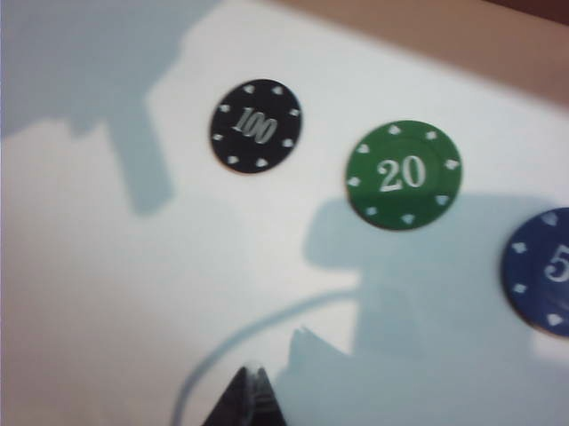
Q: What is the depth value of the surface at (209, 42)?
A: Approx. 17.5 centimeters
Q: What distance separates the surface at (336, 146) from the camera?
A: Approx. 14.9 centimeters
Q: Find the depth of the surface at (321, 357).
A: Approx. 13.7 centimeters
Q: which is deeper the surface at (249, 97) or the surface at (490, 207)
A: The surface at (249, 97)
